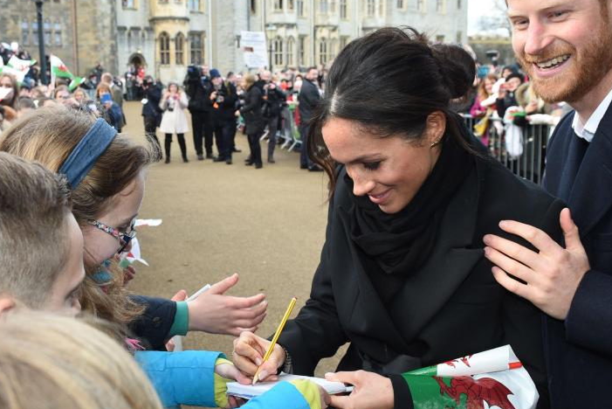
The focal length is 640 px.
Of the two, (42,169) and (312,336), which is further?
(312,336)

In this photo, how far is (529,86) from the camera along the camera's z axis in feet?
31.2

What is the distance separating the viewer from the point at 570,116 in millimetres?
2259

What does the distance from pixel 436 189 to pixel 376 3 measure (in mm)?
57774

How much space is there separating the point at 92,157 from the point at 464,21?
219 ft

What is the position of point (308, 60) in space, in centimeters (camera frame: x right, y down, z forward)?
(22, -1190, 5260)

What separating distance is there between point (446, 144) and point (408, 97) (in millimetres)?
230

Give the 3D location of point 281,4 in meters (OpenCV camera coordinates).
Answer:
(-1.94, -15.84, 50.27)

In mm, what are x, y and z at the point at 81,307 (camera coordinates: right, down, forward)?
(-733, 335, 2107)

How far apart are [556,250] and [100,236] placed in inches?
59.1

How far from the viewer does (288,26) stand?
50.5 metres

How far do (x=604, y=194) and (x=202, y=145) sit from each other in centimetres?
1655

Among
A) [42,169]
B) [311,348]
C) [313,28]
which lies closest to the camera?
[42,169]

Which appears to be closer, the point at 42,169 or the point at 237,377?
the point at 42,169

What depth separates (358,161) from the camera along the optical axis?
6.93ft

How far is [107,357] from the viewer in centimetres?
84

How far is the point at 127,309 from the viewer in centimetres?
238

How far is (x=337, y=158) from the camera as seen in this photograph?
2158 mm

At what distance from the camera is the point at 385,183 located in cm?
207

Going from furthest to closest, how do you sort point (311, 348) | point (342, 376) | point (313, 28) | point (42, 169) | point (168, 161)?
point (313, 28) > point (168, 161) > point (311, 348) > point (342, 376) > point (42, 169)

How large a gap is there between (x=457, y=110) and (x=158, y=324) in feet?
4.92

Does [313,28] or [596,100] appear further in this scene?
[313,28]

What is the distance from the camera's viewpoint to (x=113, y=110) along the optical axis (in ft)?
45.0
